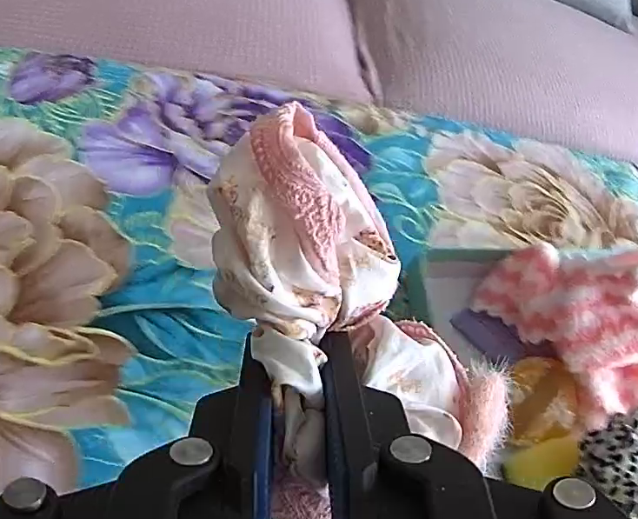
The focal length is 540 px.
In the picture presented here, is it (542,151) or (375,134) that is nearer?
(375,134)

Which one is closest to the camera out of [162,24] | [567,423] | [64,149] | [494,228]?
[567,423]

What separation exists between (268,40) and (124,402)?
0.353 meters

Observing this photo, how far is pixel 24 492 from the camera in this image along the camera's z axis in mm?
65

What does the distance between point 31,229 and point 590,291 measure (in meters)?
0.299

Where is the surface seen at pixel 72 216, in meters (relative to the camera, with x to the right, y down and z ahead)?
(-0.144, -0.024, 0.289)

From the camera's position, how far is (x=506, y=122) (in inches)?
19.20

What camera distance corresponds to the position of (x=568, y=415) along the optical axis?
0.846 ft

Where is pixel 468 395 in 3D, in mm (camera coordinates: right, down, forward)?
(35, 32, 118)

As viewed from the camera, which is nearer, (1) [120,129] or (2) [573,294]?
(2) [573,294]

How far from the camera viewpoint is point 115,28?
1.353 ft

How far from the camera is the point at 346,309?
10.8 centimetres

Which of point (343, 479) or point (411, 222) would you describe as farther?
point (411, 222)

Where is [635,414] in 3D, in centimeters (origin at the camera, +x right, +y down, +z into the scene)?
(15.7, 8.0, 22.4)

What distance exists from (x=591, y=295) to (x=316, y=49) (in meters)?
0.357

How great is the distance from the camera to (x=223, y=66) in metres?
0.422

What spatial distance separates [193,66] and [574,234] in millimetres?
337

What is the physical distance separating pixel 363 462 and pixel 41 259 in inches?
9.75

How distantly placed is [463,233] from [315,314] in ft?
0.904

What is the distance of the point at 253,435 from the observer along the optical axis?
0.083 metres

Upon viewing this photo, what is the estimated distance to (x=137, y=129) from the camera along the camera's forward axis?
13.42 inches

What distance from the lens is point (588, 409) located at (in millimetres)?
257

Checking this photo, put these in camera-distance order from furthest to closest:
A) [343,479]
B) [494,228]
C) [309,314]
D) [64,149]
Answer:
[494,228] > [64,149] > [309,314] > [343,479]
